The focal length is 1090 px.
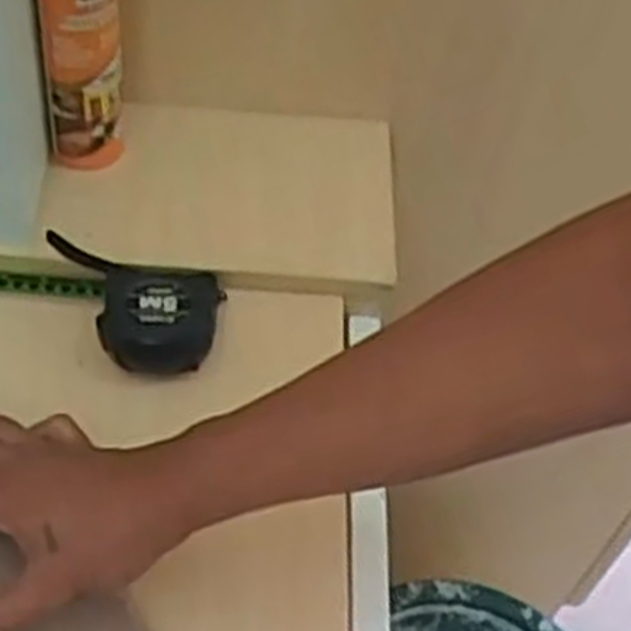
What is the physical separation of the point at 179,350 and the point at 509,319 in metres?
0.26

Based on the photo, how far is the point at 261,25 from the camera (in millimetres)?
712

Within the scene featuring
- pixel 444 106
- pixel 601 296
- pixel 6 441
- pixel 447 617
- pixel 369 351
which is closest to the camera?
pixel 601 296

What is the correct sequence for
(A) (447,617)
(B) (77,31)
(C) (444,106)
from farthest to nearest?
(A) (447,617) → (C) (444,106) → (B) (77,31)

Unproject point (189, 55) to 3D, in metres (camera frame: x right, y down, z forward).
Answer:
(-0.086, -0.176, 0.734)

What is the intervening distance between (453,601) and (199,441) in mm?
684

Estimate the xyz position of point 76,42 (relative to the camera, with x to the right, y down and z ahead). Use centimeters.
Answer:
(-15.1, -17.2, 67.7)

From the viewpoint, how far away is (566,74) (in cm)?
74.4

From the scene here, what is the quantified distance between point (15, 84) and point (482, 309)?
0.39m

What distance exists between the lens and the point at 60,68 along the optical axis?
2.271 ft

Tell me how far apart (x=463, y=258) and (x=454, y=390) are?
36.2 centimetres

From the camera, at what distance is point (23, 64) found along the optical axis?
2.240 ft

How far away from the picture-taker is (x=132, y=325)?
0.64m

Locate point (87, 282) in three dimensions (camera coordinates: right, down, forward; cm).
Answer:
(-14.3, -2.1, 67.3)

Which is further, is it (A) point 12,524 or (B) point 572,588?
(B) point 572,588

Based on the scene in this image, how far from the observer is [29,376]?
64.4cm

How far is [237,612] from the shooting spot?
57.3cm

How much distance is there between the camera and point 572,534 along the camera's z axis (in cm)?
133.7

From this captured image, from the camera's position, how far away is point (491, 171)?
768 mm

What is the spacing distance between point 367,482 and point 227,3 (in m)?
0.35

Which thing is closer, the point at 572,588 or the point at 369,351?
the point at 369,351

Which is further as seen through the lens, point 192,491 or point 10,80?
point 10,80

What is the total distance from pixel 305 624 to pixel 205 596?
2.18 inches
